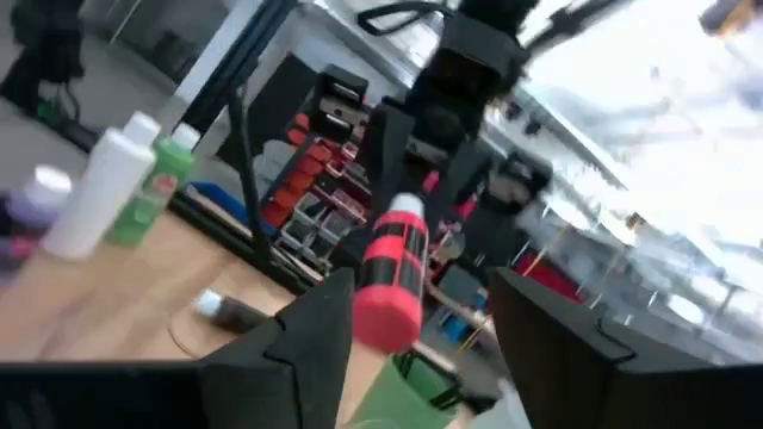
Operator: With depth measured from the camera, does `depth(the small purple bottle at (32, 204)) > depth(the green bottle at (165, 179))` hold?
[A] yes [B] no
Robot: B
Operator: Pulled directly away from the camera, would the small purple bottle at (32, 204) lead the way ahead of the green bottle at (165, 179)?
[A] no [B] yes
Robot: A
Operator: Imagine a barrier running down the right edge of the frame. Which would be nearer to it sideways, the tall white bottle at (123, 159) or the green cup?
[A] the tall white bottle [B] the green cup
Robot: B
Operator: Suppose the small purple bottle at (32, 204) stays put and the green cup gets nudged toward it. Seen from the camera, does the green cup slide left or right?
[A] right [B] left
Robot: B
Operator: Compared with the right side of the image, does the left side show less or more of the small purple bottle at (32, 204)?
[A] more [B] less
Robot: A
